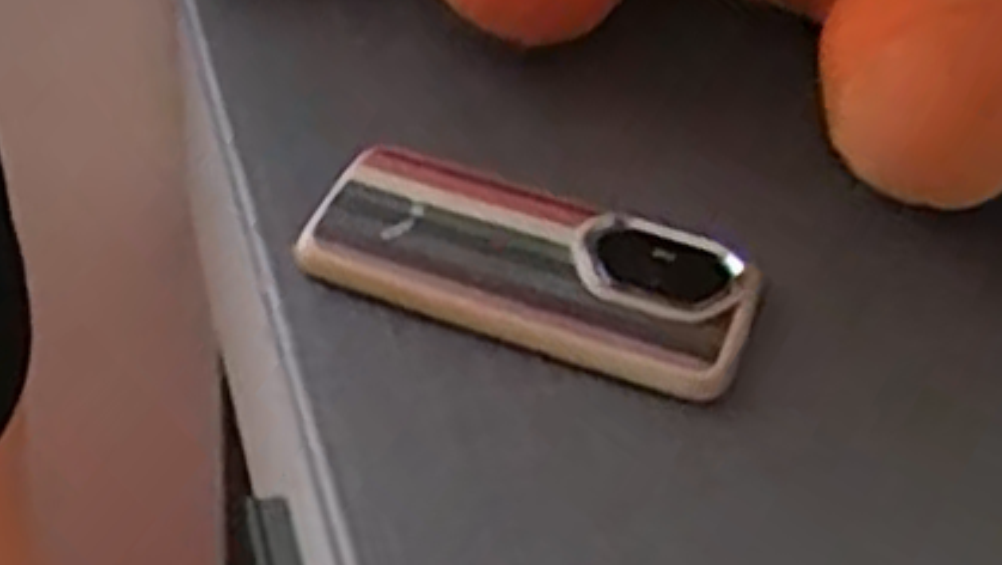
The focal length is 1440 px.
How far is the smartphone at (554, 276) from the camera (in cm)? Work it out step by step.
Edges: (321, 201), (749, 336)
Actual size parallel to the image plane ~ 16.6 cm
Size in the image = sqrt((749 - 321)**2 + (336 - 201)**2) = 449 px
Distance from the camera = focal length * actual size / size in the image = 1440 * 16.6 / 449 = 53.2 cm
